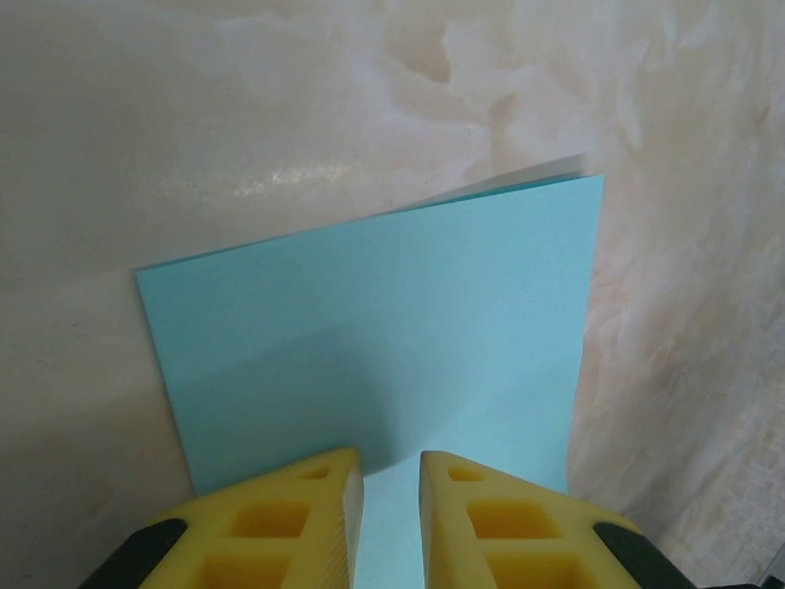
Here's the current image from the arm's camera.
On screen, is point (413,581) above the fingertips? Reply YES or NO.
NO.
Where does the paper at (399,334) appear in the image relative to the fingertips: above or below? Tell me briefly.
The paper at (399,334) appears above the fingertips in the image.
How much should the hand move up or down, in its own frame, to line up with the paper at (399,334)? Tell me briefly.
It's 2.5 cm up in the gripper's frame.
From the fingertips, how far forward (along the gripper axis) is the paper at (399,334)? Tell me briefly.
Around 1.1 cm to go.
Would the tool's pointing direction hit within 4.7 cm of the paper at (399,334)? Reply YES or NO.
YES
